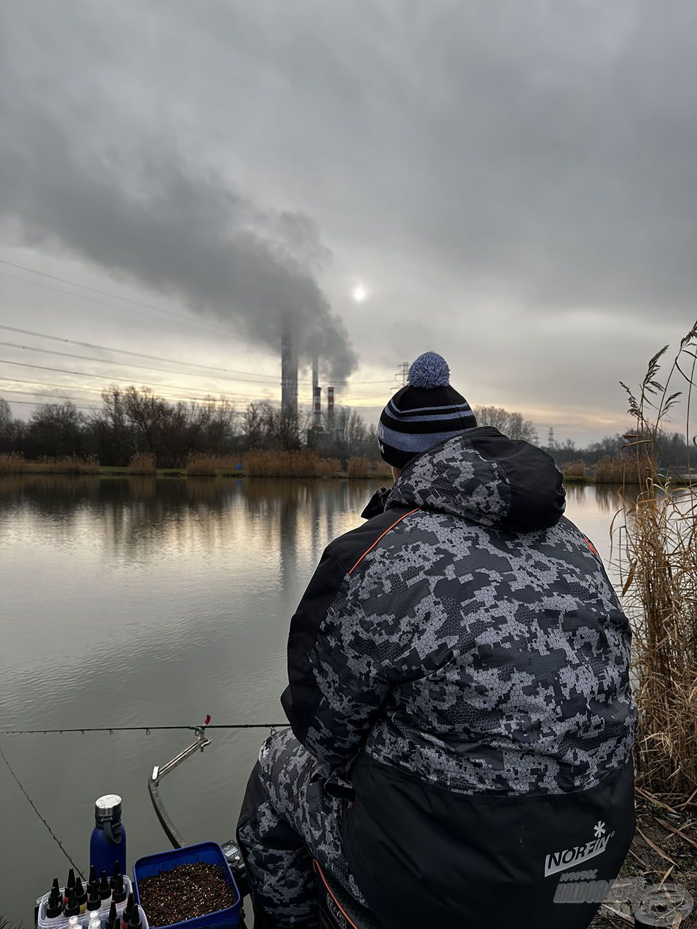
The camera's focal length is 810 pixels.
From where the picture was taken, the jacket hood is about 1.43 meters away.
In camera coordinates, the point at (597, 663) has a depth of 1.43 meters.
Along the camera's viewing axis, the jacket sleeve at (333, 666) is 1.49 meters out.
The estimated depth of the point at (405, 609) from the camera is 1.40 meters.
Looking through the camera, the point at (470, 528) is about 1.46 meters away.
